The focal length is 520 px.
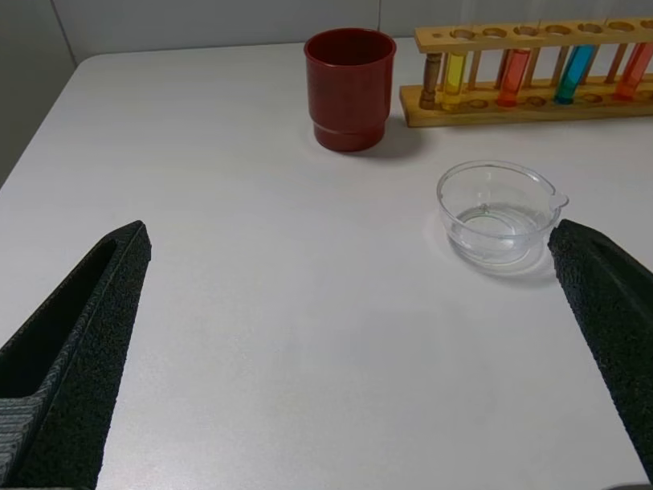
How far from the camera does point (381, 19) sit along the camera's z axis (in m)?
0.656

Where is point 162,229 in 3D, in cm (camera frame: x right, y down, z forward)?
(-13.1, -1.2, 41.1)

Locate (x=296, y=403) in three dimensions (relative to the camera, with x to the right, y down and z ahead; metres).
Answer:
(-0.018, 0.093, 0.303)

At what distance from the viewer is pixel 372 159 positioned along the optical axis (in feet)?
1.523

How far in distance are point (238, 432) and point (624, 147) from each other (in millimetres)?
404

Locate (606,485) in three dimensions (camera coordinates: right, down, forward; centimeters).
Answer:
(14.3, 12.3, 26.4)

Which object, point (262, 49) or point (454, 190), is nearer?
point (454, 190)

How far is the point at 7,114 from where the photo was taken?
2.437ft

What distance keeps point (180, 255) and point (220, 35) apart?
0.390 meters

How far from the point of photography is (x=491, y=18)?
65.9 cm

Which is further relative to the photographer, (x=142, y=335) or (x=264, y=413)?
(x=142, y=335)

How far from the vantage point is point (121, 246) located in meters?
0.108

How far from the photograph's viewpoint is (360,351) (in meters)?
0.327

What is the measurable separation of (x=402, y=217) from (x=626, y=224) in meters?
0.168

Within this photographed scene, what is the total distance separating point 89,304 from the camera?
9.1 centimetres

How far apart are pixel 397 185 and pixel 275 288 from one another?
0.145 metres

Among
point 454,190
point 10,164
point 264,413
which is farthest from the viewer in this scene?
point 10,164

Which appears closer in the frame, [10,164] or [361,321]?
[361,321]

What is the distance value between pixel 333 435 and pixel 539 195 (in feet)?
0.846

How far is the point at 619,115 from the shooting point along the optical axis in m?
0.499

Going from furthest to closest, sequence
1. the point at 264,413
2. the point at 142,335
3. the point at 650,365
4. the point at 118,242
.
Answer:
the point at 142,335
the point at 264,413
the point at 118,242
the point at 650,365

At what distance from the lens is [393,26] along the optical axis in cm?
66.2

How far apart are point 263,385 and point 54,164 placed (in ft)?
1.039
